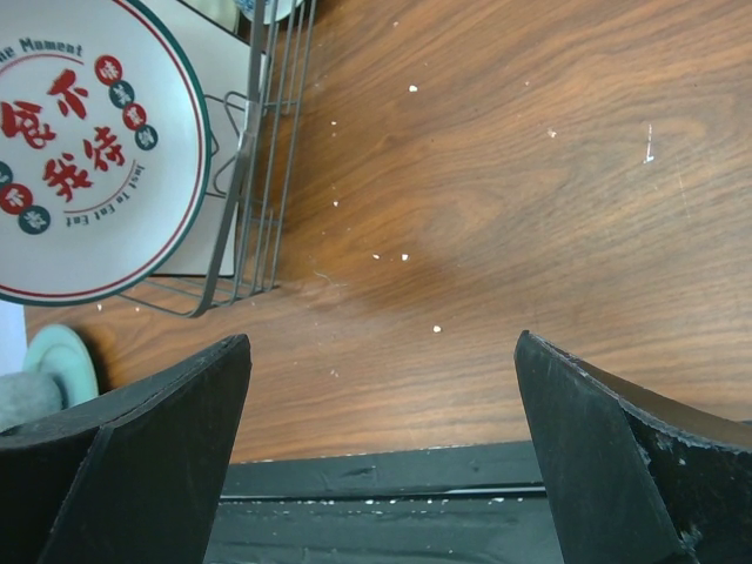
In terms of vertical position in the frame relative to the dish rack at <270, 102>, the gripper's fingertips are further down.
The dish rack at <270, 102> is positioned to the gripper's left.
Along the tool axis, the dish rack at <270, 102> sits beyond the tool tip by 34.1 centimetres.
